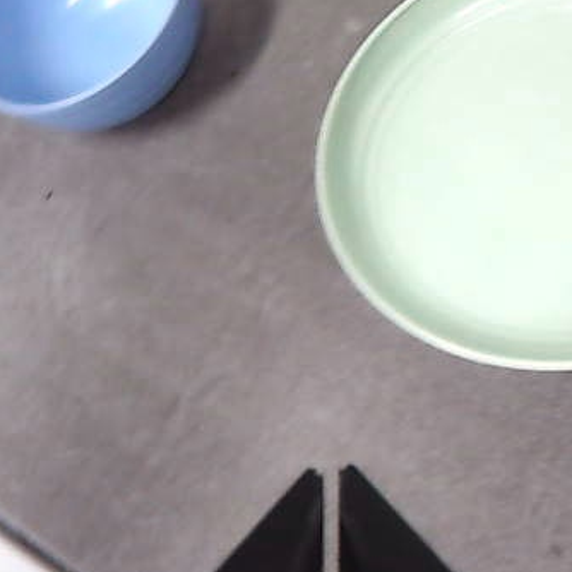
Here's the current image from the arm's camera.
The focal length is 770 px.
The Euclidean distance from the gripper fingertips to the blue bowl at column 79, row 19 is 0.412 metres.
